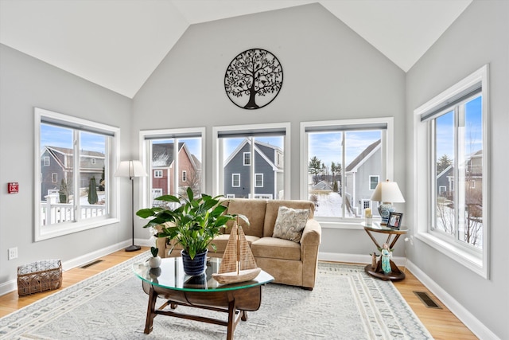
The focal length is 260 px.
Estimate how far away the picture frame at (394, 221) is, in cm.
324.4
